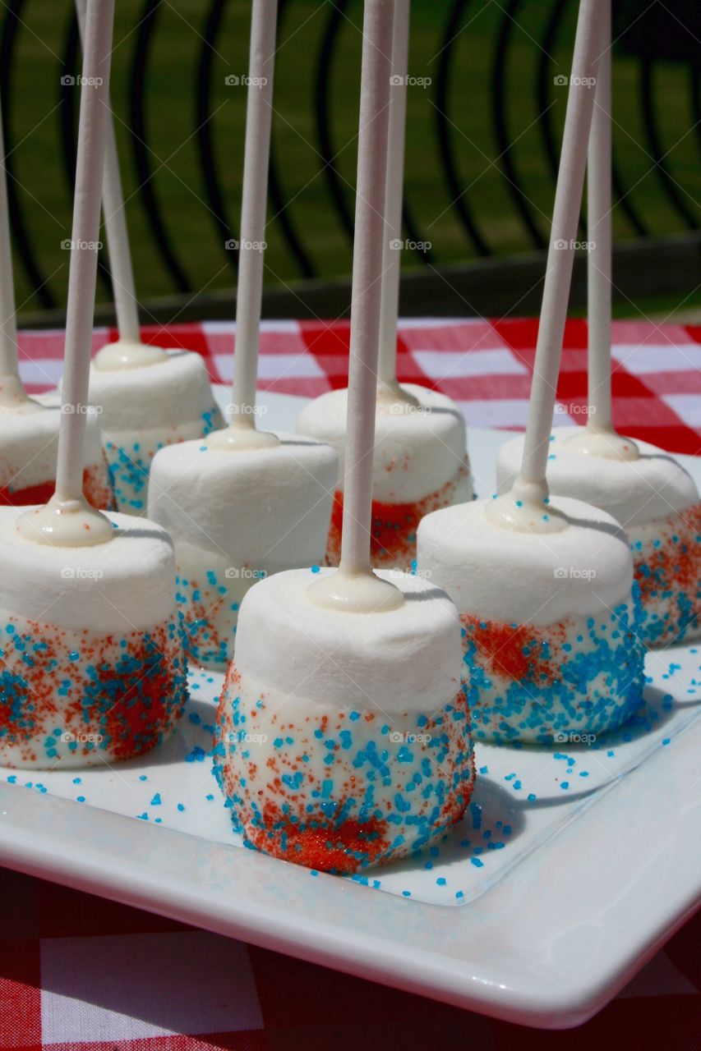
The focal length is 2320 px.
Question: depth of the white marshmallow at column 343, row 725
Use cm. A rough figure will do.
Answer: The camera is 27 centimeters from the white marshmallow at column 343, row 725.

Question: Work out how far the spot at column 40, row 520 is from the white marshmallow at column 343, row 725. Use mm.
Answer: Close to 51 millimeters.

